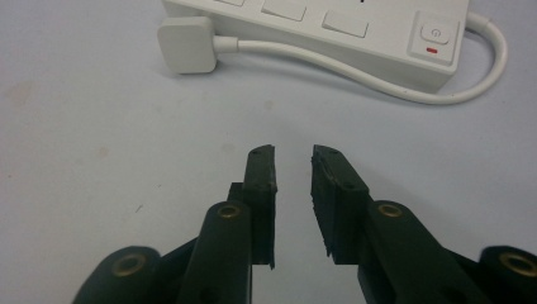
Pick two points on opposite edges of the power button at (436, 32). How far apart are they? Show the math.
Physical span: about 1.8 cm
Edge pixels: (421, 29), (450, 36)
Span in the image = sqrt((450 - 421)^2 + (36 - 29)^2) = 30 px
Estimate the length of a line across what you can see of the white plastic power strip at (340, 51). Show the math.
Physical span: about 24.2 cm
Edge pixels: (162, 51), (505, 51)
Span in the image = 505 - 162 = 343 px
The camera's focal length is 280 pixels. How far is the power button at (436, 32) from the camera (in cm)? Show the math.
Depth = focal length * physical span / span in the image = 280 * 1.8 / 30 = 16.8 cm
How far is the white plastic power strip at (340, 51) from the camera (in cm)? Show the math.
Depth = focal length * physical span / span in the image = 280 * 24.2 / 343 = 19.8 cm
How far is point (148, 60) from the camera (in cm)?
21.5
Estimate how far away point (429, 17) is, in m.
0.184
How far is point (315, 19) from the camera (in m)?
0.189
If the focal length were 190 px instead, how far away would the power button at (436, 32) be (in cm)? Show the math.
Depth = focal length * physical span / span in the image = 190 * 1.8 / 30 = 11.4 cm
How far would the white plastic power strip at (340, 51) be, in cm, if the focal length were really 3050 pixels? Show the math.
Depth = focal length * physical span / span in the image = 3050 * 24.2 / 343 = 215.2 cm
